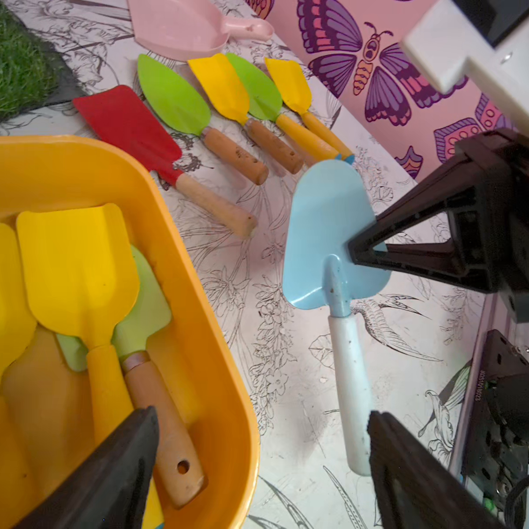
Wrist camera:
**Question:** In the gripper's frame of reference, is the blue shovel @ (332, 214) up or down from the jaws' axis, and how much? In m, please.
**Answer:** 0.030 metres up

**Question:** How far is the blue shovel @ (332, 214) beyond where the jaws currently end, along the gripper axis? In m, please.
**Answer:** 0.108 metres

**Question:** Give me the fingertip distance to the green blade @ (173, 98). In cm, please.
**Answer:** 33.9 centimetres

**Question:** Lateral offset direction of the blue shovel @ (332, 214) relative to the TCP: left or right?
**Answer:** Right

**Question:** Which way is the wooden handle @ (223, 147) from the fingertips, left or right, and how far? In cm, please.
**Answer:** 4.3 centimetres to the left

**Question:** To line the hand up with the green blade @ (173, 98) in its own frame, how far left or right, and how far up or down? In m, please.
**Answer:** 0.101 metres to the left, then 0.089 metres up

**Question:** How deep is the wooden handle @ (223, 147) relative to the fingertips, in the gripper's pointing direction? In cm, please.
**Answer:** 26.6 centimetres

